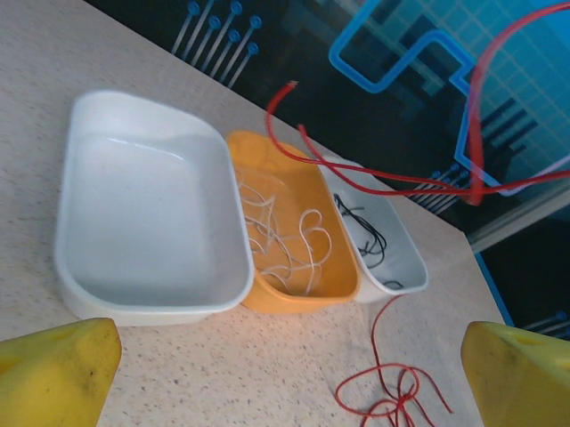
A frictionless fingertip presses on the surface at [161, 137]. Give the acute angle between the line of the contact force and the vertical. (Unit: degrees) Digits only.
75
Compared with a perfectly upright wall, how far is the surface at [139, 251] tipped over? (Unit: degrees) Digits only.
88
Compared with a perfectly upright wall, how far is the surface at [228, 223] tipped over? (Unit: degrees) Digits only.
5
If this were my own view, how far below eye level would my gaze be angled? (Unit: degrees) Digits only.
37
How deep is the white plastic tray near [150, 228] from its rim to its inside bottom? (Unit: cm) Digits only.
6
